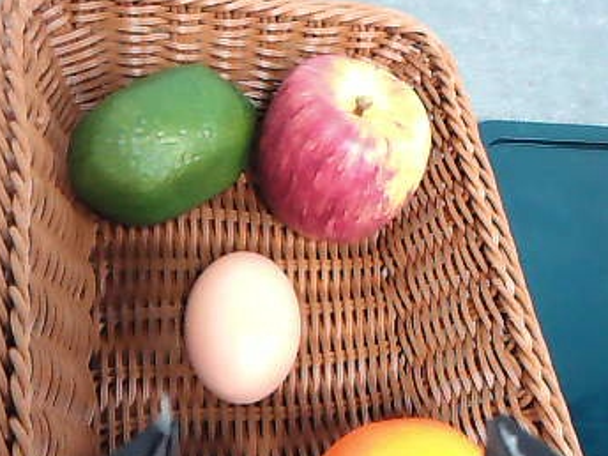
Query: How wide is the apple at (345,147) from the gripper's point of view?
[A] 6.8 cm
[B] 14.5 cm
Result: A
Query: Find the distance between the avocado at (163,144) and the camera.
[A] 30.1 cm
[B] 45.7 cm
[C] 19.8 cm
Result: A
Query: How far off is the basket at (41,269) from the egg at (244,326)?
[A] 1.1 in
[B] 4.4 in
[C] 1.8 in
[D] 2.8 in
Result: D
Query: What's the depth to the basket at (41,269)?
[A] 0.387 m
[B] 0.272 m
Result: B
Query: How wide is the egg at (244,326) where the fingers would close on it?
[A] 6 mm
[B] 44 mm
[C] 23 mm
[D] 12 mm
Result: B
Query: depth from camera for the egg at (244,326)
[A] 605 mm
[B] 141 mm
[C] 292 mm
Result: C
